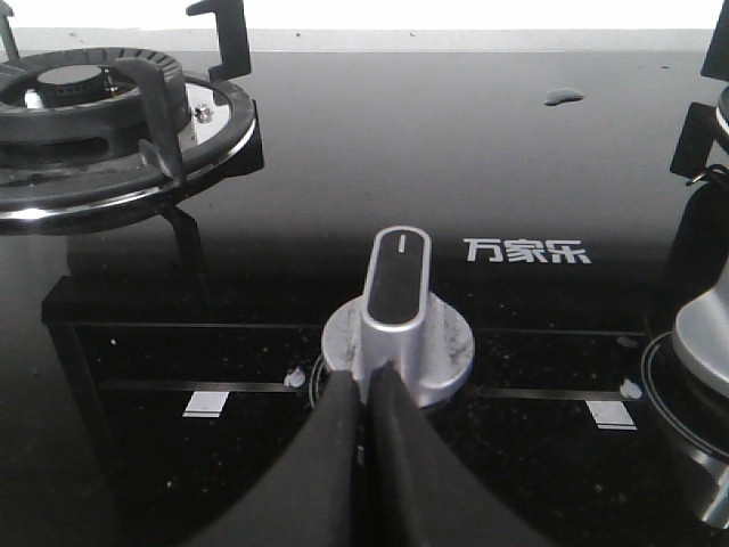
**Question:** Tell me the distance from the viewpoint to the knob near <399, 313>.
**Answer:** 132 mm

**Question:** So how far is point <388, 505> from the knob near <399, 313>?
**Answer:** 62 mm

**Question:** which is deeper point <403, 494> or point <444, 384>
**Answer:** point <444, 384>

